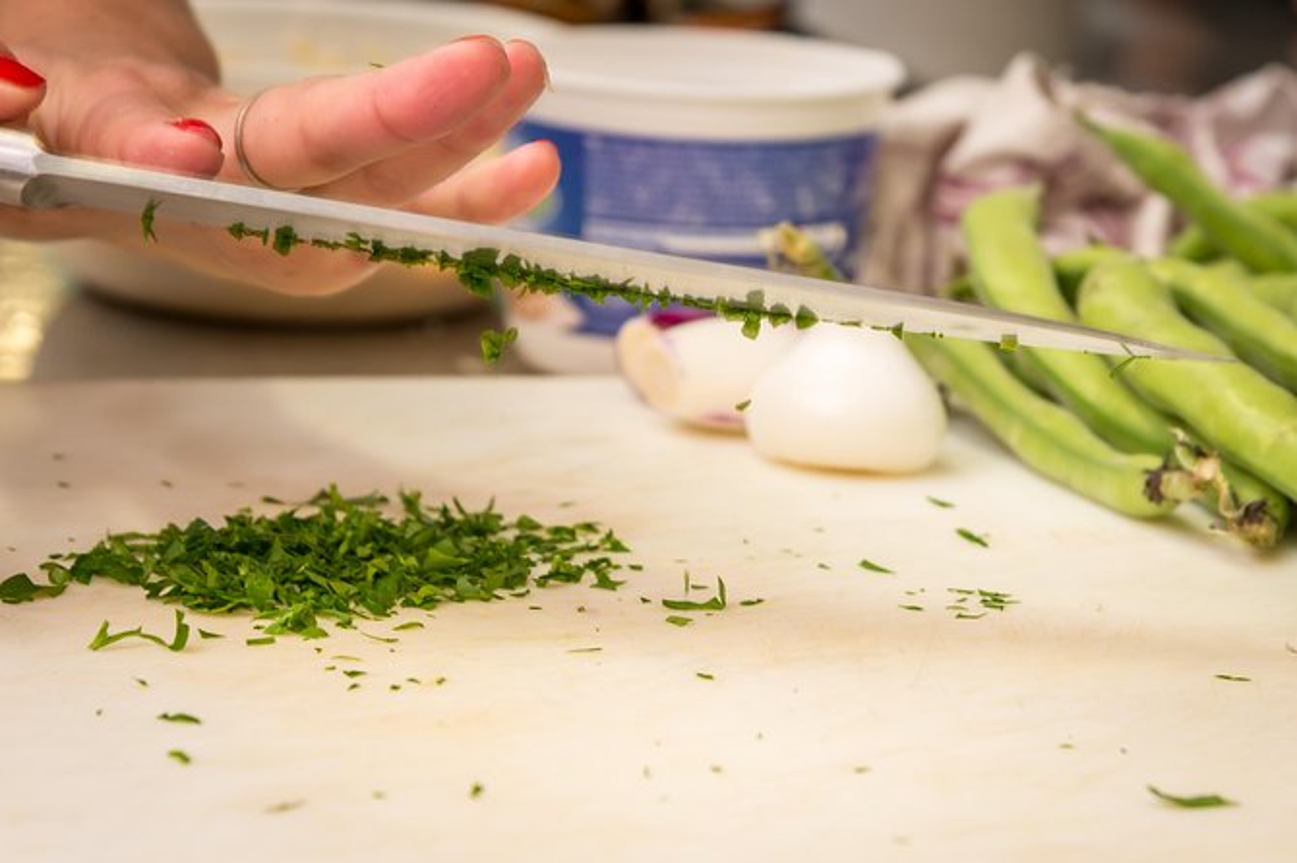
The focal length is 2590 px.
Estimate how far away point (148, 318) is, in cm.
61.0
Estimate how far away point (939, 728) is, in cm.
39.6
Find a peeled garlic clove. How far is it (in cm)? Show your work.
Location: (848, 405)
Edges: (752, 397), (945, 413)
Size in the image = sqrt((945 - 752)**2 + (413 - 397)**2) = 194 px
True size ~ 3.7 cm
Distance = focal length * true size / size in the image = 2590 * 3.7 / 194 = 49.4 cm
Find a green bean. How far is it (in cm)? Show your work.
Location: (1040, 426)
Edges: (906, 335), (1164, 513)
Size in the image = sqrt((1164 - 906)**2 + (513 - 335)**2) = 313 px
True size ~ 6.0 cm
Distance = focal length * true size / size in the image = 2590 * 6.0 / 313 = 49.6 cm
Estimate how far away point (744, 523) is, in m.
0.473
